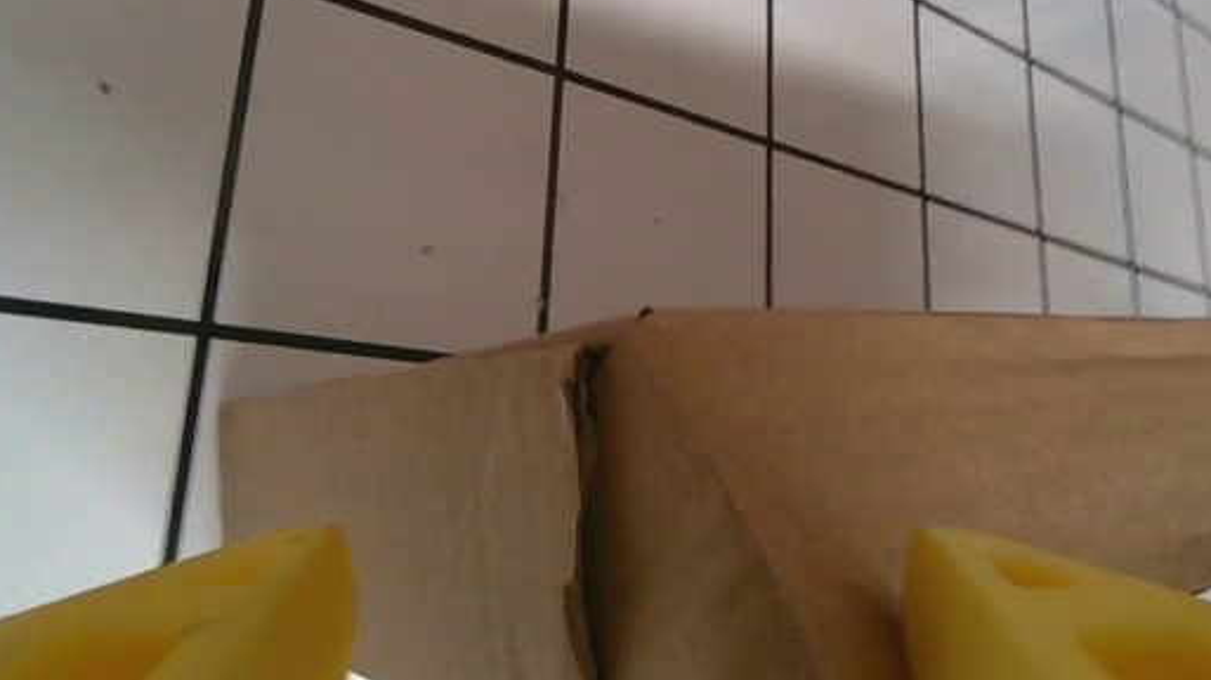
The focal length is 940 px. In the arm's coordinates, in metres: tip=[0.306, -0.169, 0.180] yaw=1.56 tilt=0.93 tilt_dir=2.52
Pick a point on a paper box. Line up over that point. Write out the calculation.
Paper box: pixel (806, 466)
Where the gripper would land: (187, 512)
Error right in the image ≈ 0.026 m
Error up in the image ≈ 0.010 m
Image right, in the arm's axes = (cos(yaw), sin(yaw)) = (cos(1.56), sin(1.56)) = (0.011, 1.000)
Image up, in the arm's axes = (-sin(yaw), cos(yaw)) = (-1.000, 0.011)
Move = error right × image right + error up × image up = 0.026 × (0.011, 1.000) + 0.010 × (-1.000, 0.011) = (-0.010, 0.026) m
New position = tip + move = (0.306, -0.169) + (-0.010, 0.026) = (0.296, -0.143) m
Length of the move = √((-0.010)² + 0.026²) = 0.028 m
Lined up to begin with (within 0.02 m)? 0.028 ≥ 0.02, so no
